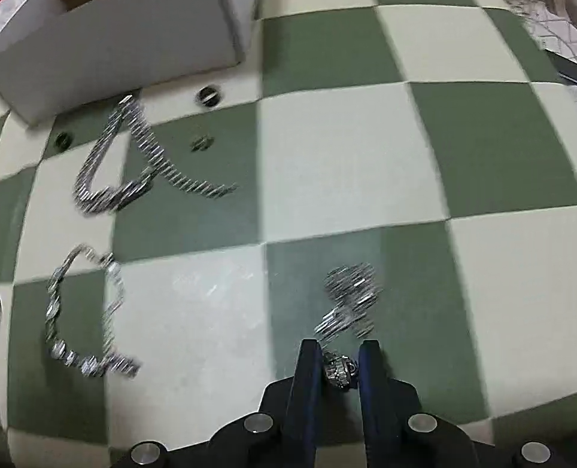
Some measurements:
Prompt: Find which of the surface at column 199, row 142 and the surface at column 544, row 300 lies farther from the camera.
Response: The surface at column 199, row 142

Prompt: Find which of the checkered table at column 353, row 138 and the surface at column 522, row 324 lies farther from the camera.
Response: The checkered table at column 353, row 138

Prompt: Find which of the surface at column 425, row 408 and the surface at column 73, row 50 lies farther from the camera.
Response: The surface at column 73, row 50

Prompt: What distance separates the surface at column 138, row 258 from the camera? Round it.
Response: 6 inches

